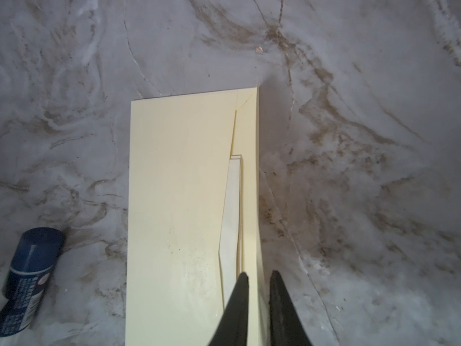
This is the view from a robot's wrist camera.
Q: Does a band rising from the image's bottom edge touch the letter seen at 230,210 before it touches the blue glue stick seen at 28,270?
1) no
2) yes
A: 1) no
Q: If a divider were set up midway between the letter seen at 230,210 and the blue glue stick seen at 28,270, which compartment would the blue glue stick seen at 28,270 end up in, from the camera's view: left or right?
1) right
2) left
A: 2) left
Q: If you push the blue glue stick seen at 28,270 sideways from its left side, as seen from the camera, does it move away from the gripper or toward the gripper?
1) away from the gripper
2) toward the gripper
A: 2) toward the gripper
